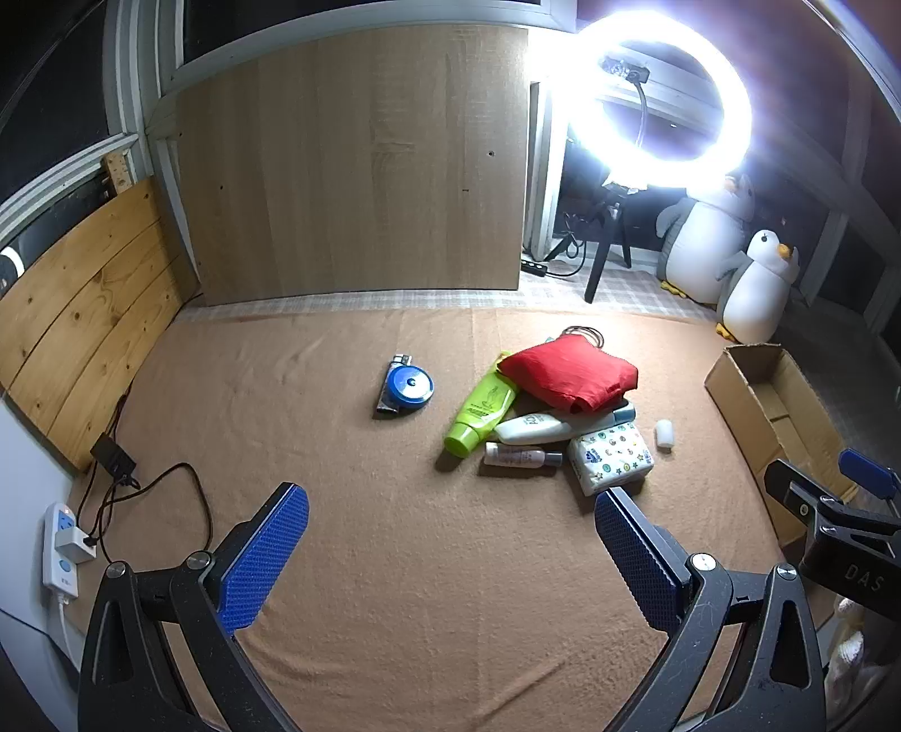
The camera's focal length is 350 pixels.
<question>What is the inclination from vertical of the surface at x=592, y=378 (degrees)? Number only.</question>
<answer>80</answer>
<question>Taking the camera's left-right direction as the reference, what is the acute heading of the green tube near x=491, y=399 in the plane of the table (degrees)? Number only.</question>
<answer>59</answer>
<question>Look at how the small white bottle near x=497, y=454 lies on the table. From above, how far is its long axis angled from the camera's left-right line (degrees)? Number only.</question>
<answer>9</answer>
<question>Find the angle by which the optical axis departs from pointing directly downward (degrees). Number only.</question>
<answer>45</answer>
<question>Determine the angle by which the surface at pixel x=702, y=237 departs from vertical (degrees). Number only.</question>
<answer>17</answer>
